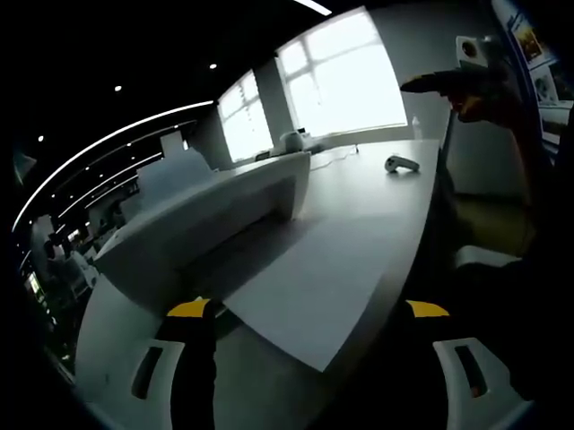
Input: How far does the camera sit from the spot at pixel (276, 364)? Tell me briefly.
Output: Roughly 0.140 metres.
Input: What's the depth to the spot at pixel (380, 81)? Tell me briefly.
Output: 1.622 metres from the camera.
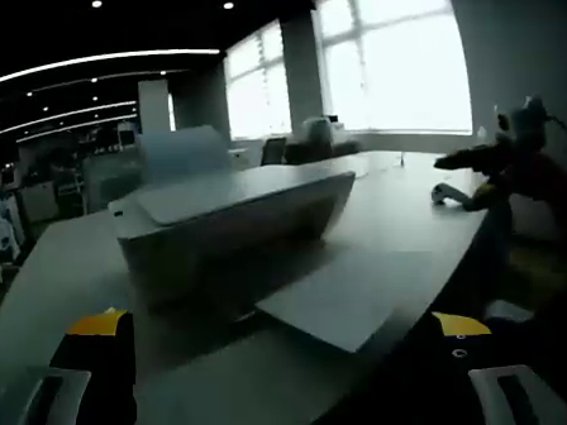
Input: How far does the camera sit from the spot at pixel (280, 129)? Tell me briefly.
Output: Roughly 3.113 metres.
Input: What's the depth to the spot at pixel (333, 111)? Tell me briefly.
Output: 2.549 metres from the camera.
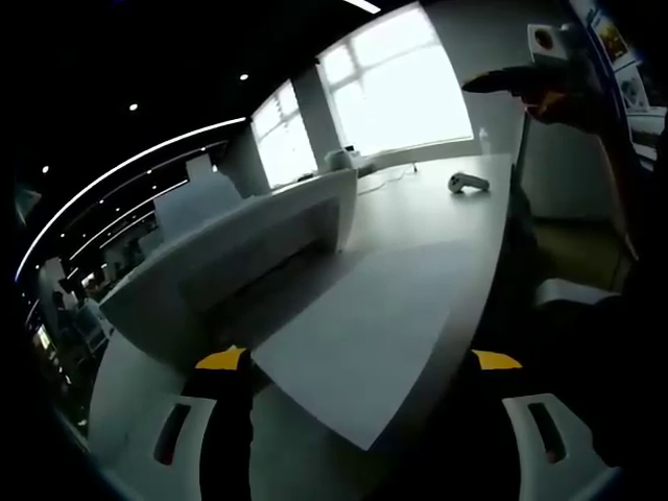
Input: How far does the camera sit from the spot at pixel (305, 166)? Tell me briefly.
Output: Roughly 3.369 metres.
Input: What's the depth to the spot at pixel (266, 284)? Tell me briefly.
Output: 0.353 metres from the camera.
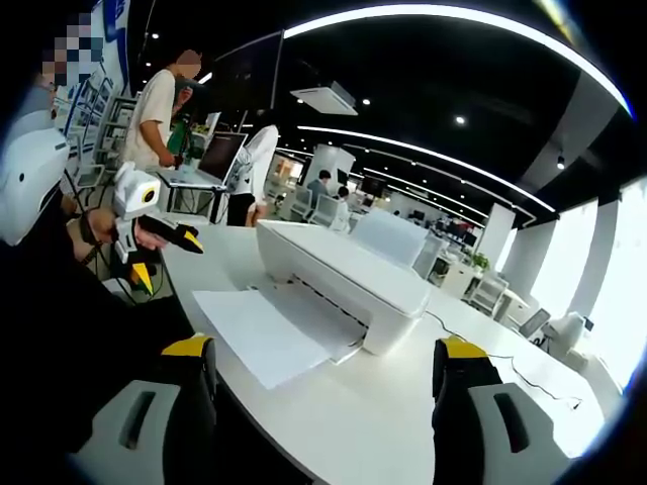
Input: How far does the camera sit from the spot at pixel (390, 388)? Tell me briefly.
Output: Roughly 0.313 metres.
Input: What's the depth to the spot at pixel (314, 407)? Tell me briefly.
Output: 0.243 metres from the camera.
